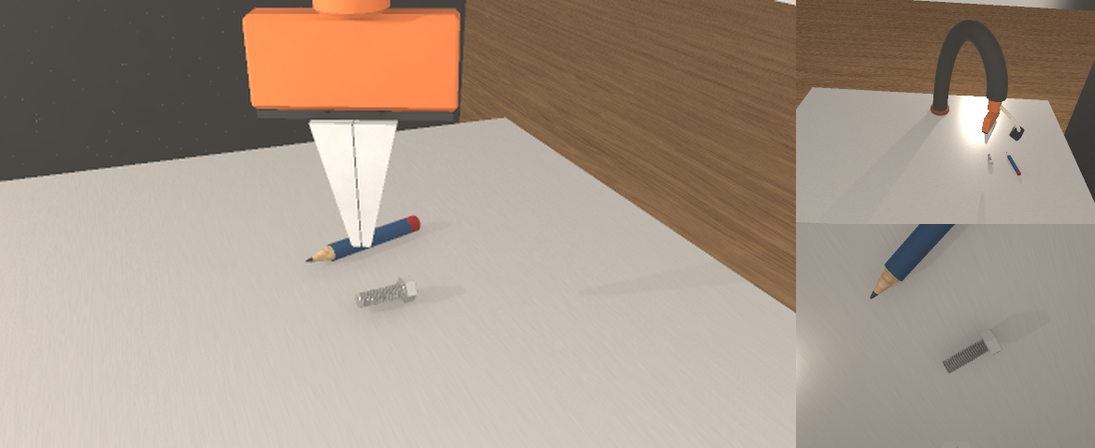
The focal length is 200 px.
Q: Depth to the marker @ (930, 231), please. Measure in meters.
A: 0.126 metres
Q: Say the depth of the bolt @ (973, 351). Measure in meters.
A: 0.154 metres
Q: Taking the surface at (856, 294) as the reference, how far behind it is the surface at (935, 429) in depth (meters)?
A: 0.042 metres
Q: From this vantage point, how far off is the surface at (829, 313) (meters)?
A: 0.159 metres
